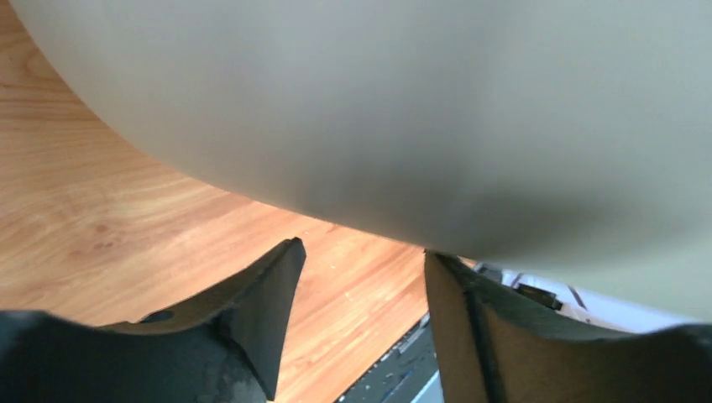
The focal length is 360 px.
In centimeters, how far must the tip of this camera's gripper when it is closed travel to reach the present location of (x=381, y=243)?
27.3

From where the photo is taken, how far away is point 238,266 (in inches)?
11.46

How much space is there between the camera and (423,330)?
1.715 ft

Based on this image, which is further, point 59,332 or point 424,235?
point 424,235

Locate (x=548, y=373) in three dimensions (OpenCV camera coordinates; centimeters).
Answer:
(2.8, 2.6, 5.5)

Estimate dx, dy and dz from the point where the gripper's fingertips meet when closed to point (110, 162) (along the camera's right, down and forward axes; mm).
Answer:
(-150, -43, 67)

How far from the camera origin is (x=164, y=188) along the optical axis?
24.1 cm

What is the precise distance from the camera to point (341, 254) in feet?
1.229

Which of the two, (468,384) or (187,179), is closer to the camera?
(468,384)

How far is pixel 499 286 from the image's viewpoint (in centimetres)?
9.7

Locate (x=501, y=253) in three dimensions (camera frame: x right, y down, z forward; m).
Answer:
(0.040, 0.014, 0.105)

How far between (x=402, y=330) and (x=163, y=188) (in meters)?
0.357

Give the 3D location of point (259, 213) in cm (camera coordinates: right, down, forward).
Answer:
(-8.4, 0.7, 29.7)

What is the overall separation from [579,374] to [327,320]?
1.142 ft

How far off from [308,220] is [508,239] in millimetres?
254

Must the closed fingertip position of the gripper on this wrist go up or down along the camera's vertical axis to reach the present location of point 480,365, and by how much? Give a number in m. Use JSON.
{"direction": "down", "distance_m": 0.018}

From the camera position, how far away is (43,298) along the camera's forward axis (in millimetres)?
204

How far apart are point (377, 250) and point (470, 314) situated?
33.1cm

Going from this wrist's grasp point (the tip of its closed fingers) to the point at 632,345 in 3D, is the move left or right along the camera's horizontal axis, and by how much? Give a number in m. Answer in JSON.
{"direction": "right", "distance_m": 0.032}

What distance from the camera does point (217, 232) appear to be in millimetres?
273

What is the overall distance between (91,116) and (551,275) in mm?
244

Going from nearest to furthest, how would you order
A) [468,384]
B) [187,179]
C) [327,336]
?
[468,384], [187,179], [327,336]

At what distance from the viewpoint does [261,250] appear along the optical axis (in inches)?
11.98

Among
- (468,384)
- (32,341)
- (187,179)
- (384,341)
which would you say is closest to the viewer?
(32,341)

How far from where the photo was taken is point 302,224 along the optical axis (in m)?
0.332

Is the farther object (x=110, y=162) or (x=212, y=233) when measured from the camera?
(x=212, y=233)

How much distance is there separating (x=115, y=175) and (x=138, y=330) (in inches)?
7.79
